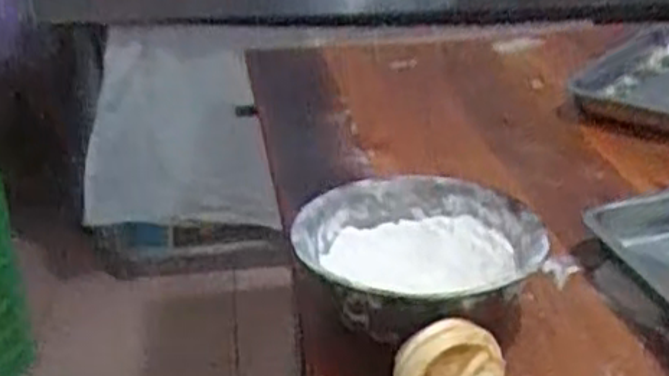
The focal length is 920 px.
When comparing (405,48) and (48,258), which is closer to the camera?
(405,48)

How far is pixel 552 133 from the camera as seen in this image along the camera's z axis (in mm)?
1274

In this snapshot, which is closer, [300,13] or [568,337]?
[568,337]

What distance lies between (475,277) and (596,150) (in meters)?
0.427

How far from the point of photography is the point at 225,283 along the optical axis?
2384 millimetres

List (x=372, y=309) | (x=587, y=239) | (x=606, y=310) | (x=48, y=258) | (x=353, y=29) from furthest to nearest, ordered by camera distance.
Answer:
1. (x=48, y=258)
2. (x=353, y=29)
3. (x=587, y=239)
4. (x=606, y=310)
5. (x=372, y=309)

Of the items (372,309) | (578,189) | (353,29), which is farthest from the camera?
(353,29)

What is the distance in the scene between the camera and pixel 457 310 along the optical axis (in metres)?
0.747

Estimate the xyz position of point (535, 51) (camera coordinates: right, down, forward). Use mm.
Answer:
(386, -263, 1755)

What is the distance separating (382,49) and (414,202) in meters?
0.950

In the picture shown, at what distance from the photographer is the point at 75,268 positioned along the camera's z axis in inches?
88.41

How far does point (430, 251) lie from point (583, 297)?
0.524ft

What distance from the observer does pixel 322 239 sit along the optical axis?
893 mm

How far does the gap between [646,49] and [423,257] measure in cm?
76.4

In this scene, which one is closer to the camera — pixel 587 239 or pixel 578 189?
pixel 587 239

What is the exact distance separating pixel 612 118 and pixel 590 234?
0.336m

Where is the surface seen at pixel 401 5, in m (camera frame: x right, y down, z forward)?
(0.153, -0.410, 2.090)

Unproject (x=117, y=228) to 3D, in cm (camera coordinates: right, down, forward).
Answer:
(-54.9, 10.5, 239.4)

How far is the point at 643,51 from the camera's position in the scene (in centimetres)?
148.6

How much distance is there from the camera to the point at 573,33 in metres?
1.844

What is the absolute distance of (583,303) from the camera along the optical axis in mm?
873

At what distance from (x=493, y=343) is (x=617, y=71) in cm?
86.1

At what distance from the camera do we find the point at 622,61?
1473 mm
